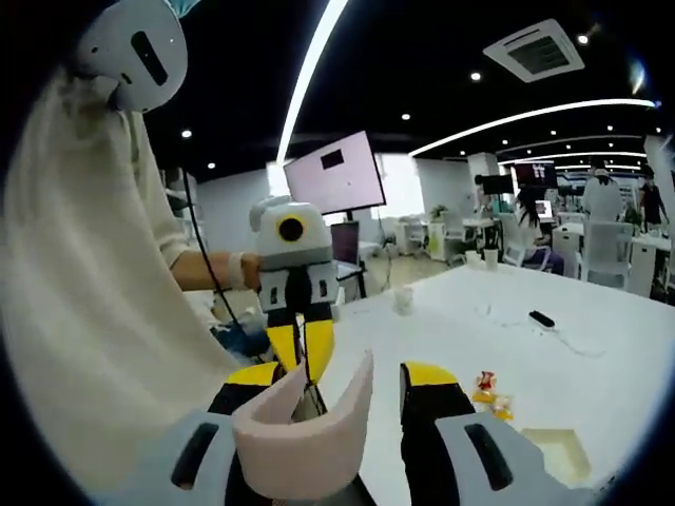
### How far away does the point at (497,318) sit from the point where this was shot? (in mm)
595

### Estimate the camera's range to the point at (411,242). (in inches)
190.0

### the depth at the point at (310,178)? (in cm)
113.1

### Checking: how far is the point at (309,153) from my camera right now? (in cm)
107.6

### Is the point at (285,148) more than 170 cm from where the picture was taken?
yes

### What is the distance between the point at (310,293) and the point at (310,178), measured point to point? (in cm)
104.5

